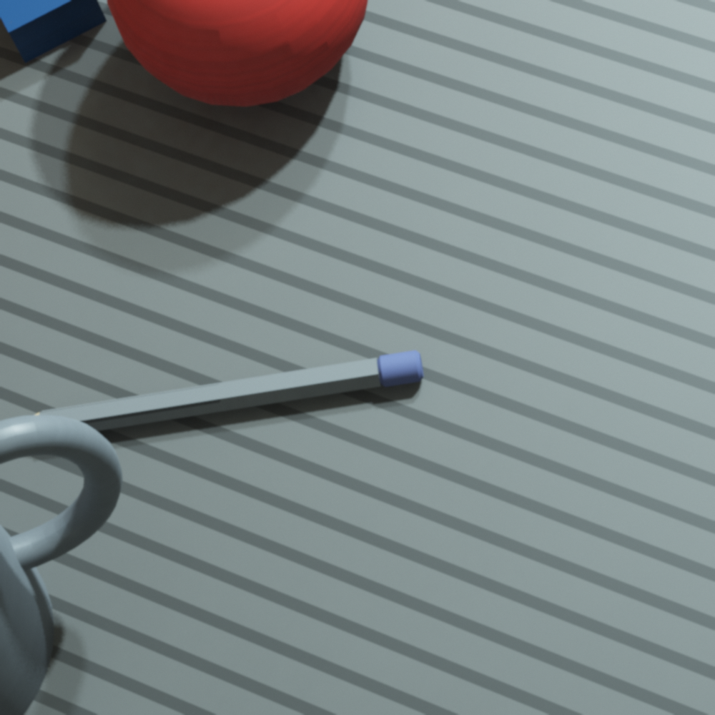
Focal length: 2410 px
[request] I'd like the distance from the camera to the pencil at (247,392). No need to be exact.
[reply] 26 inches
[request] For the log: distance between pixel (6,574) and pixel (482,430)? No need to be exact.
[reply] 5 inches
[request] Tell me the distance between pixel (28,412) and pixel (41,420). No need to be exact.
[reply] 4 inches
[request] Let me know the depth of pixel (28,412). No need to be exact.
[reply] 27 inches
